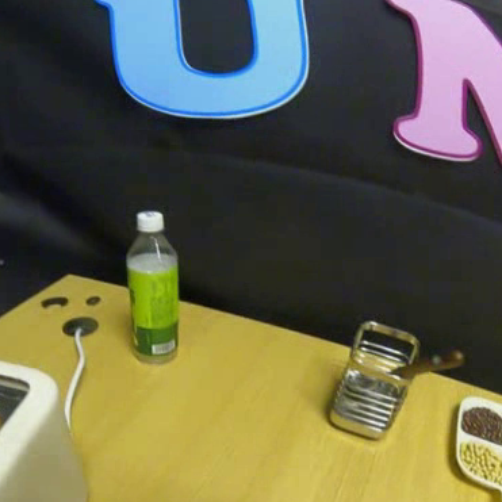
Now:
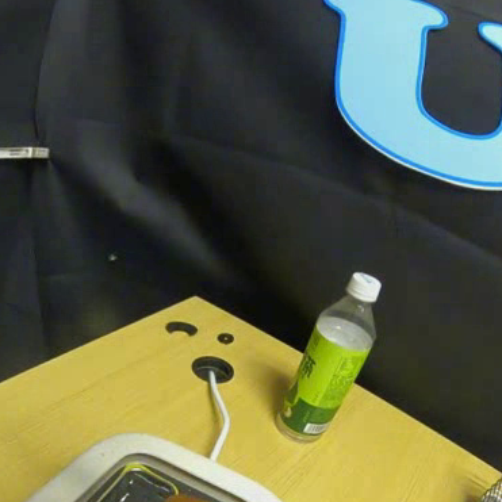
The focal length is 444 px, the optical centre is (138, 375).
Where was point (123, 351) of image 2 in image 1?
[5, 332]
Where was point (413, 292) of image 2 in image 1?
[237, 221]
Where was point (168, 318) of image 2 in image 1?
[43, 297]
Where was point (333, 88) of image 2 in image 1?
[115, 70]
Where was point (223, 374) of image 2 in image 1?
[89, 328]
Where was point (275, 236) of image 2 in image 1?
[112, 207]
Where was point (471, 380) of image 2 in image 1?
[320, 282]
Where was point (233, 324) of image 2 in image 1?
[100, 287]
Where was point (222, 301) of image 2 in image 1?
[93, 272]
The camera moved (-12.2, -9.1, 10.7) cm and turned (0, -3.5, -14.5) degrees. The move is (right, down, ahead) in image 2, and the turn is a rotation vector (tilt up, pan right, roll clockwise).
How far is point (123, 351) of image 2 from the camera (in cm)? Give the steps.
In image 1: (5, 332)
Lens distortion: too large to triangulate
Depth ≈ 59.5 cm
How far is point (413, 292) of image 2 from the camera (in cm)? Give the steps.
In image 1: (237, 221)
Lens distortion: too large to triangulate
Depth ≈ 51.4 cm
